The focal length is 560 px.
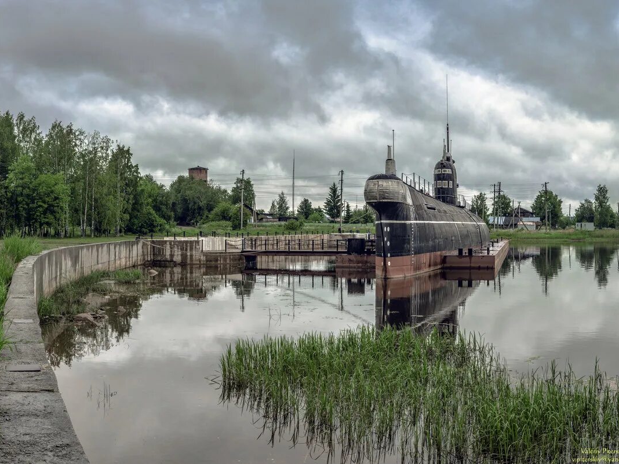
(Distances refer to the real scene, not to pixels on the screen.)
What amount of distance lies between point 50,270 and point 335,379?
596 inches

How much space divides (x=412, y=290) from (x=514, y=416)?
20520 mm

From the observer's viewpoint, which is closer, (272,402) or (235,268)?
(272,402)

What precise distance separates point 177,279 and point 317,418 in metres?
26.5

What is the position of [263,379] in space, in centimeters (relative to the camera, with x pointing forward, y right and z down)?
(1123, -92, 295)

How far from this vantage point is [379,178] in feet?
109

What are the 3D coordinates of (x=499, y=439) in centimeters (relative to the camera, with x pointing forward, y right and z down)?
(819, 279, 305)

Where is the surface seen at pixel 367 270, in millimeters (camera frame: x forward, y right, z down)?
(39673, 4141, 2761)

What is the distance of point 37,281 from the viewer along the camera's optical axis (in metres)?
18.0

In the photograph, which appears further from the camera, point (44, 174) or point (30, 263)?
point (44, 174)

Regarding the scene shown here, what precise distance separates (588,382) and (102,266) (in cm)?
2798

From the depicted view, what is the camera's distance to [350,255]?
40.2 metres

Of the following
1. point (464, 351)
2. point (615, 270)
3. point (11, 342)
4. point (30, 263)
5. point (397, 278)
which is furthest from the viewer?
point (615, 270)

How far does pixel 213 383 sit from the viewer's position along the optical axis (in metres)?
12.2

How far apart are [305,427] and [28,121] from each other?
60040 mm

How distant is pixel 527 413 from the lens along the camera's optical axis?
8.62 meters

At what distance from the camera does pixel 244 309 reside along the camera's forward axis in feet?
76.9

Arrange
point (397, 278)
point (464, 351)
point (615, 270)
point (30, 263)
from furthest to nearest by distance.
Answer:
point (615, 270)
point (397, 278)
point (30, 263)
point (464, 351)

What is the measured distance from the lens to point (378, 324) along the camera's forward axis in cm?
2027

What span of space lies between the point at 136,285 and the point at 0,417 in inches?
971

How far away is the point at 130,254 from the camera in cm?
3987

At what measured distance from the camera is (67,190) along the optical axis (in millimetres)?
48368

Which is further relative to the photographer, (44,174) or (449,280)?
(44,174)
